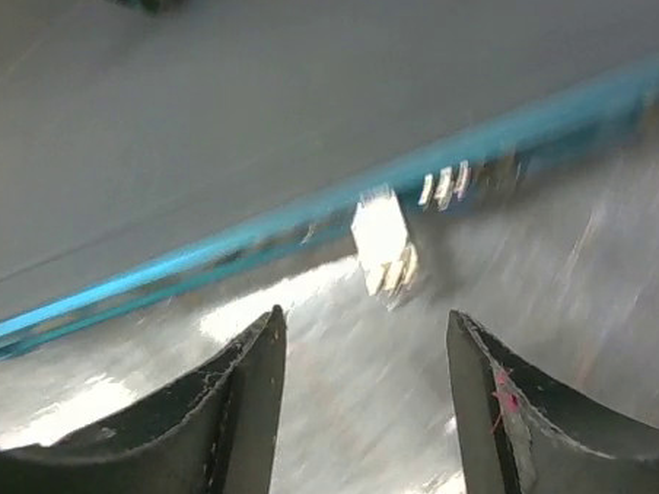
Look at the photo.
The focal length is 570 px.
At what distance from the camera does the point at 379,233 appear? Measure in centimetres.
17.6 cm
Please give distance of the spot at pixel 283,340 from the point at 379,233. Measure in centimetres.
4.6 cm
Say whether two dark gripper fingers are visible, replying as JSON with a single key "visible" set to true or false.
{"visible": true}
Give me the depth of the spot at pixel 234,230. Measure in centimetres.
18.8 cm
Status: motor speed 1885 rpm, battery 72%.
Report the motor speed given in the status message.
The motor speed is 1885 rpm.
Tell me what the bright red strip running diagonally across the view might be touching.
The strip running diagonally across the view is blue, not red, and a small white object appears to be touching it.
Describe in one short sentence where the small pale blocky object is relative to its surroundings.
It is next to the blue strip, on the shiny grey surface.
